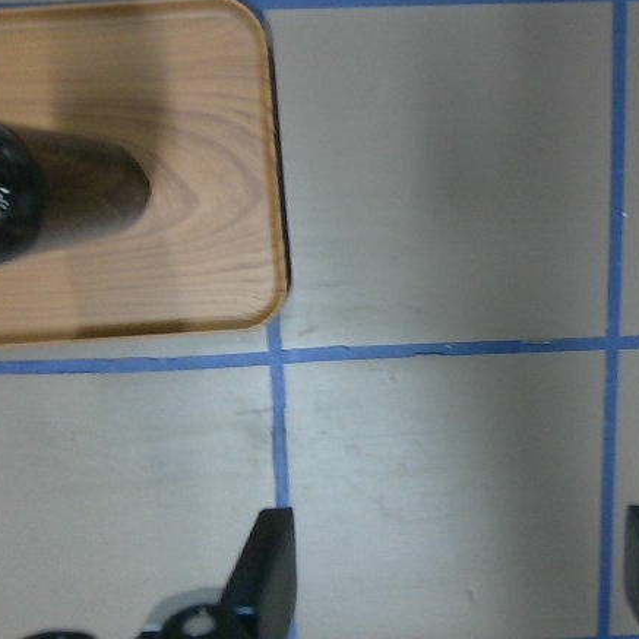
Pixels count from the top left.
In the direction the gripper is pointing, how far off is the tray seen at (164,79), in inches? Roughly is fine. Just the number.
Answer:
12
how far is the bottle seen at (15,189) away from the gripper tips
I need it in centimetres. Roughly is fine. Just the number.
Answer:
25
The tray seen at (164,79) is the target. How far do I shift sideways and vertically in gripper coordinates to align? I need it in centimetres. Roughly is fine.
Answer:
17 left, then 17 up
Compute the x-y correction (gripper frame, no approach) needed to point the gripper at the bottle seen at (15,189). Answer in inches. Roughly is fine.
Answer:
7 left, then 3 up
